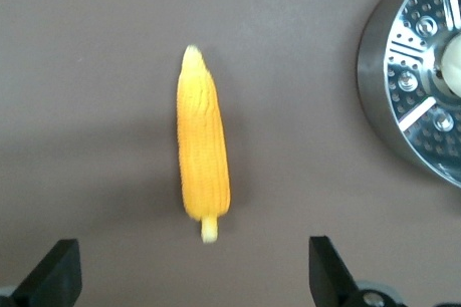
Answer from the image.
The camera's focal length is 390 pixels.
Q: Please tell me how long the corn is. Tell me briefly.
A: 21.2 cm end to end.
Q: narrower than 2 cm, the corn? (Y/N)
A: N
